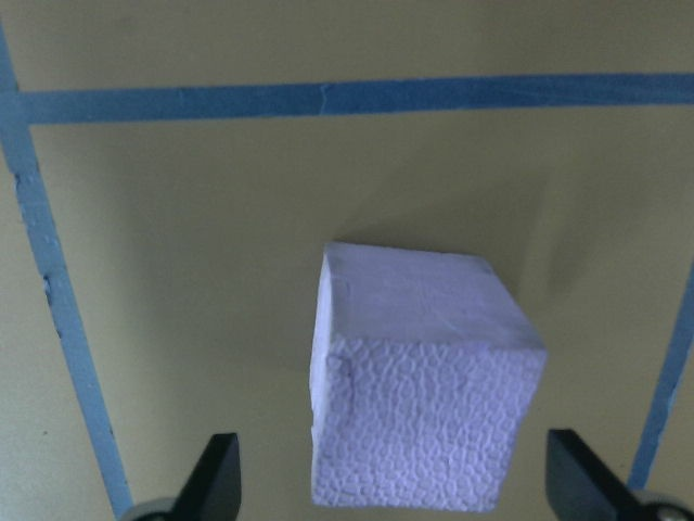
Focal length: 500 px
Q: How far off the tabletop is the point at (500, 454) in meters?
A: 0.064
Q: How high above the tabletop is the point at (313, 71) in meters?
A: 0.000
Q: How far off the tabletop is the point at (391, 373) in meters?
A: 0.063
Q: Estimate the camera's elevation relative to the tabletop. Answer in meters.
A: 0.164
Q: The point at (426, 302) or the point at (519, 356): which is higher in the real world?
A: point at (519, 356)
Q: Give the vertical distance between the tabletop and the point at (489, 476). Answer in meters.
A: 0.064
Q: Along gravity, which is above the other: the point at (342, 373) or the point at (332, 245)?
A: point at (342, 373)
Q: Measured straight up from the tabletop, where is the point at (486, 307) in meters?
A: 0.040
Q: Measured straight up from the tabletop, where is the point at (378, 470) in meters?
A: 0.064
